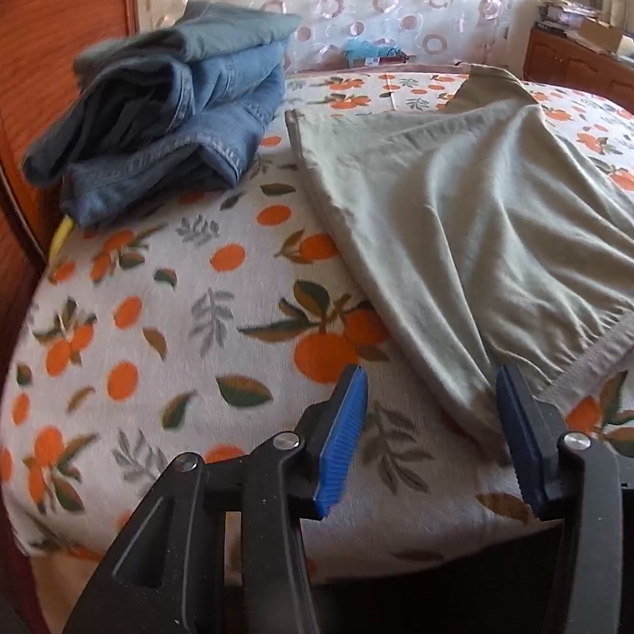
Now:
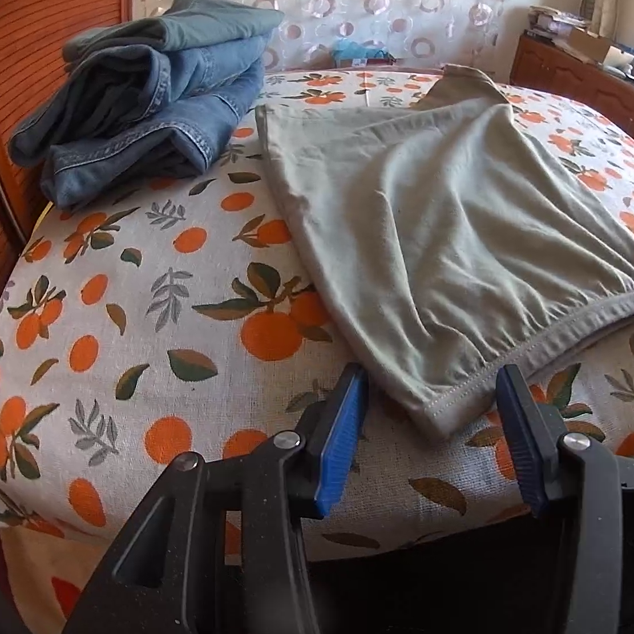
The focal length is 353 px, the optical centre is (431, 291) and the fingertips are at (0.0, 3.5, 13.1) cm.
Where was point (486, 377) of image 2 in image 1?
[554, 394]
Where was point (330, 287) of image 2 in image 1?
[389, 305]
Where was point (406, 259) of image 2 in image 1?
[460, 274]
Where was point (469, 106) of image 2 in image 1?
[500, 108]
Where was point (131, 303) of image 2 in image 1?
[170, 327]
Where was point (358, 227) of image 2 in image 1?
[407, 241]
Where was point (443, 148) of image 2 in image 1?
[481, 154]
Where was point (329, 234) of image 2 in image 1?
[379, 248]
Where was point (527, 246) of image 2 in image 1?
[574, 255]
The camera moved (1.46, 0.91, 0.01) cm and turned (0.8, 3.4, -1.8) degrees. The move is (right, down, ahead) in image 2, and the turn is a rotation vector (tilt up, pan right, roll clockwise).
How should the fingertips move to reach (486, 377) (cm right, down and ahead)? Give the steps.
Match in image 1: (554, 394)
Lens distortion: too large to triangulate
Estimated depth ≈ 12.4 cm
Right of the camera = (x − centre x) × depth ÷ focal length = (486 − 431) × 12.4 ÷ 353 = 1.9 cm
Down from the camera = (y − centre y) × depth ÷ focal length = (377 − 291) × 12.4 ÷ 353 = 3.0 cm
From the fingertips = (right, down, depth) − fingertips = (1.9, 3.0, 12.4) − (0.0, 3.5, 13.1) = (1.9, -0.5, -0.7) cm
Between the fingers? yes
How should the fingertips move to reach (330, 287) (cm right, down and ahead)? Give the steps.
Match in image 1: (389, 305)
Lens distortion: small
Corrected for the turn = (389, 305) rotated by (-0.8, -3.4, 1.8) degrees = (367, 308)
Disparity in x = 367 − 330 = 37 px
Pixels from centre = 367 − 431 = -64 px
Depth = (focal length × move right − pixels from centre × move ahead) ÷ disparity = (353 × 1.46 − (-64) × 0.01) ÷ 37 = (515.38 − (-0.64)) ÷ 37 = 516.02 ÷ 37 = 13.9 cm
Right of the camera = (x − centre x) × depth ÷ focal length = (330 − 431) × 13.9 ÷ 353 = -4.0 cm
Down from the camera = (y − centre y) × depth ÷ focal length = (287 − 291) × 13.9 ÷ 353 = -0.2 cm
From the fingertips = (right, down, depth) − fingertips = (-4.0, -0.2, 13.9) − (0.0, 3.5, 13.1) = (-4.0, -3.7, 0.8) cm
Between the fingers? no
